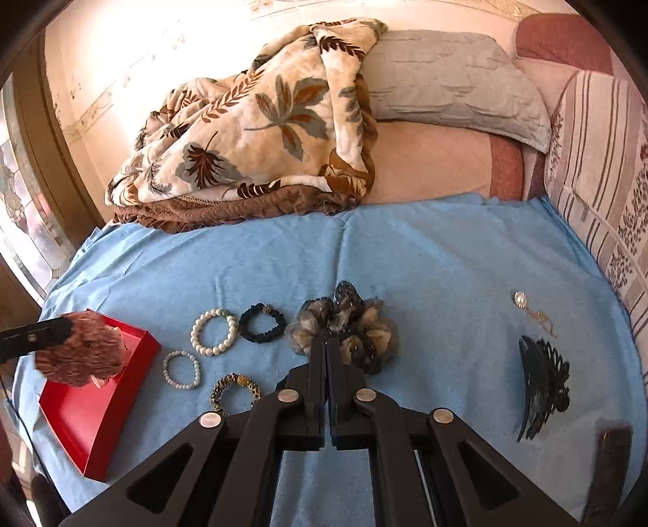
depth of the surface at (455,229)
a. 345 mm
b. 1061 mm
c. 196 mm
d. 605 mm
a.
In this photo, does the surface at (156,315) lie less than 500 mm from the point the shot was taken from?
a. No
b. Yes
b.
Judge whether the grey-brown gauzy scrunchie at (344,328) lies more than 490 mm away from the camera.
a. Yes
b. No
b.
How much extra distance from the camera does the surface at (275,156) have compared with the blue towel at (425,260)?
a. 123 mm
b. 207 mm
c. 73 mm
c.
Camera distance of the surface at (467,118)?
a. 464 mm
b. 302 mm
b.
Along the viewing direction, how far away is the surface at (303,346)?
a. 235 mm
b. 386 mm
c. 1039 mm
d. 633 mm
a.
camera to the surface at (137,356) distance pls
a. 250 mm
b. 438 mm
a.
